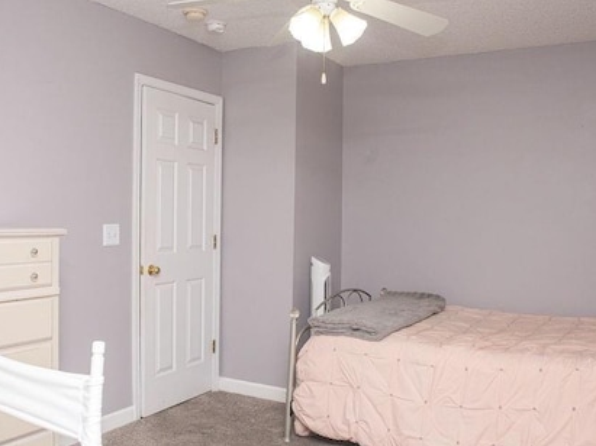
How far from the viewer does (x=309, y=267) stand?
460 cm

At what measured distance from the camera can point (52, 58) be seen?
3.33m

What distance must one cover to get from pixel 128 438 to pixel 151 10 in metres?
2.48

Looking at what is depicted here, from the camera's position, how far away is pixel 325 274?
430 cm

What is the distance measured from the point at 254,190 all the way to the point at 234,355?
47.8 inches

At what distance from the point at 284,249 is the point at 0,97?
206cm

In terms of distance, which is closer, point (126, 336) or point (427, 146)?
point (126, 336)

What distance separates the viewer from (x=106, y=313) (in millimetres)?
3680

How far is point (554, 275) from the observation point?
4.42m

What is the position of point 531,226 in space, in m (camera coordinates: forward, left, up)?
(4.49, -1.63, -0.03)

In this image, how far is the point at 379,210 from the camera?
5.02m

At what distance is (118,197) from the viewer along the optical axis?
3765mm

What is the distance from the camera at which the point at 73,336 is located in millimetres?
3440

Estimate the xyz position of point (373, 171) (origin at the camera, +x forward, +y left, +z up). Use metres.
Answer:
(5.05, -0.59, 0.40)

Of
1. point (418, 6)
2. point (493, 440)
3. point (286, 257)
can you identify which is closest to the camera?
point (493, 440)

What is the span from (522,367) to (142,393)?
2.27 m

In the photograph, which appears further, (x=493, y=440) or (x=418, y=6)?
(x=418, y=6)

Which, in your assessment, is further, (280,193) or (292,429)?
(280,193)

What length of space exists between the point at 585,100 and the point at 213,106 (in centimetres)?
252

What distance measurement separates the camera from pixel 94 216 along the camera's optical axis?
11.8ft

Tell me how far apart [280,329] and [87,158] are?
1760mm

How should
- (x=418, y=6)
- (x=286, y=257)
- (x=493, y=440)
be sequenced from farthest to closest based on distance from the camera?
(x=286, y=257), (x=418, y=6), (x=493, y=440)

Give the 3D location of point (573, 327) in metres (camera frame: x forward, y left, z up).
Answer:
(3.84, -1.65, -0.63)
